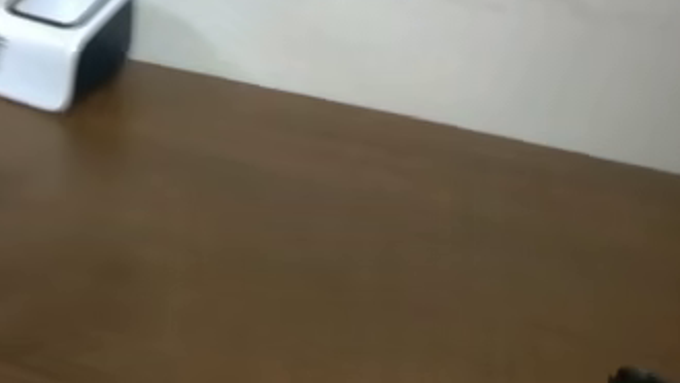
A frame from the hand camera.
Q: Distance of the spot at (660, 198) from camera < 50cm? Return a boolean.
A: false
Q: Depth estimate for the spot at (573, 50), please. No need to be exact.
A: I'd say 60cm.
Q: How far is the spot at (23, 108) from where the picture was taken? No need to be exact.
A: I'd estimate 51cm.
